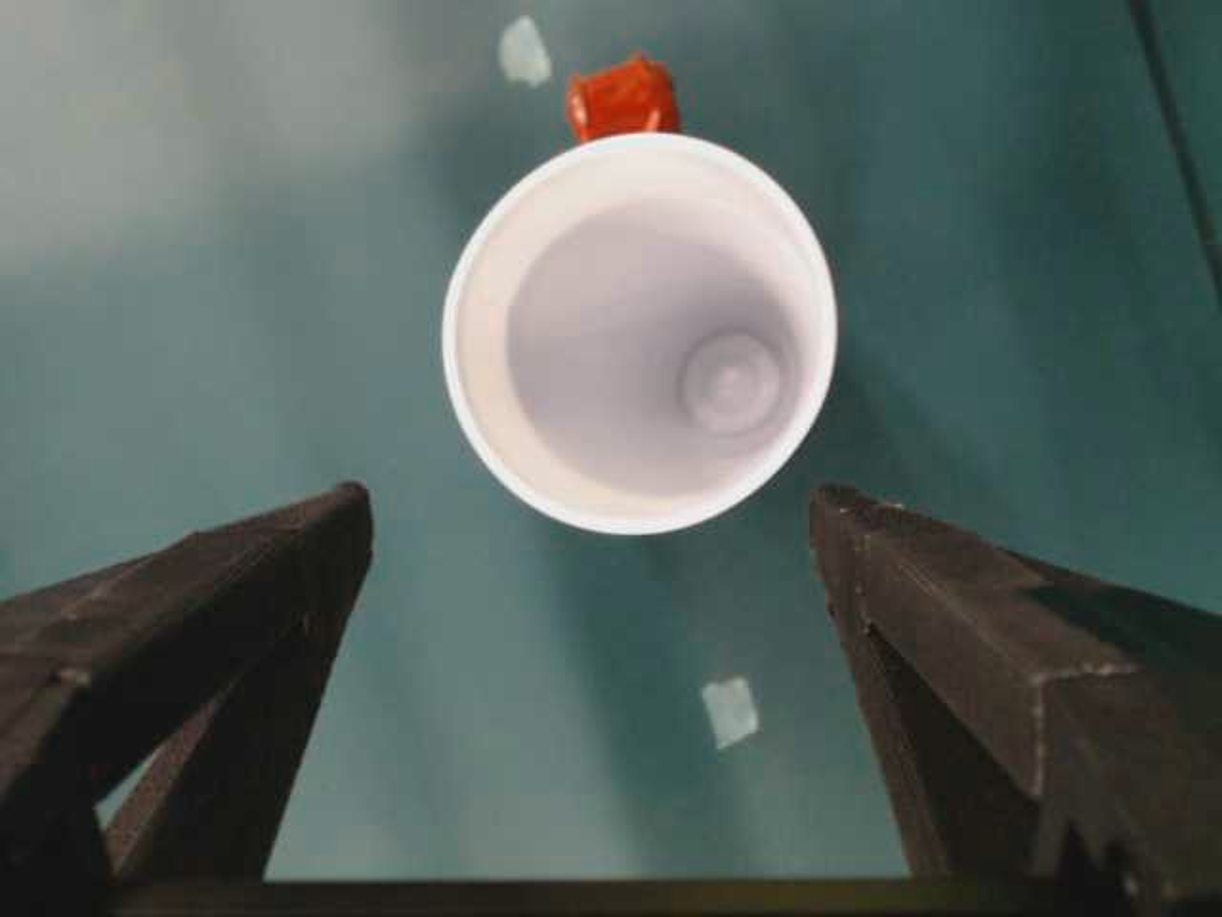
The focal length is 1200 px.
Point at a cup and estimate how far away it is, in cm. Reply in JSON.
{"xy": [638, 325], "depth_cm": 28.7}
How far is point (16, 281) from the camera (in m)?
0.338
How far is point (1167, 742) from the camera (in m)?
0.062
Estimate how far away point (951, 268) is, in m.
0.310
